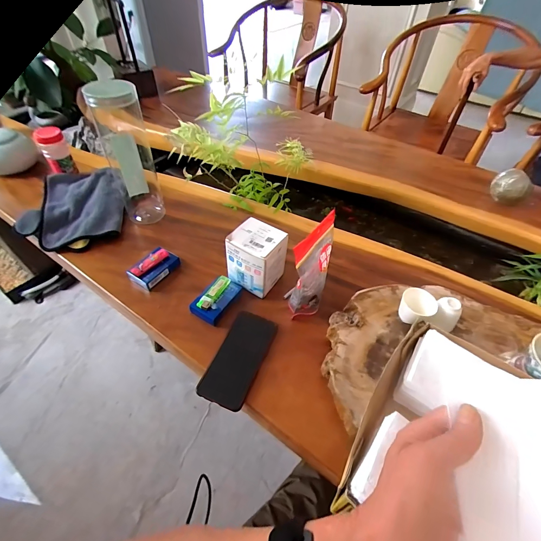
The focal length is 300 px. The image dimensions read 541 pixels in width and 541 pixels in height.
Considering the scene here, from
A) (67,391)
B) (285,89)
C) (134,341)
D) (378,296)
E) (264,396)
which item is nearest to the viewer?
(264,396)

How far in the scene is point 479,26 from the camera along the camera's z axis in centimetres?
147.7

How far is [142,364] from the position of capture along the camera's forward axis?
1242mm

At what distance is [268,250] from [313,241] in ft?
0.316

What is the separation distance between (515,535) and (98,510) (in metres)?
1.140

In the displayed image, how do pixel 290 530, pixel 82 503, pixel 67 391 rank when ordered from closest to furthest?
pixel 290 530, pixel 82 503, pixel 67 391

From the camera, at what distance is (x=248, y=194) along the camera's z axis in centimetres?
79.6

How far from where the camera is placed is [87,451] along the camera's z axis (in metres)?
1.027

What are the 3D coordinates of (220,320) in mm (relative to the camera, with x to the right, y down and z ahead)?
(-90, 91, 552)

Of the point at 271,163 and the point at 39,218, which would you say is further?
the point at 271,163

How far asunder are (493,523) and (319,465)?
0.219 m

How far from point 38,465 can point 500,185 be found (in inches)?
63.92

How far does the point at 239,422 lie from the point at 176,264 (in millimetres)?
734

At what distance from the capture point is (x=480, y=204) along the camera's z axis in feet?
2.885

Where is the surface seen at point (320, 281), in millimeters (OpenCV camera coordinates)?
(86, 18, 522)

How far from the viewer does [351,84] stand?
226.8 cm

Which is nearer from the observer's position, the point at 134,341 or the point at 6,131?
the point at 6,131

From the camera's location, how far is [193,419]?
1.127 meters

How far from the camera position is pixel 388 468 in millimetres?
243

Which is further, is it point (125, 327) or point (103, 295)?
point (125, 327)

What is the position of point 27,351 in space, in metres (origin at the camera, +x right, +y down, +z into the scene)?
(-1.006, 0.335, 1.260)

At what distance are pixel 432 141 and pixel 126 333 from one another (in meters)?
1.811

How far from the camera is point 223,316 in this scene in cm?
55.6
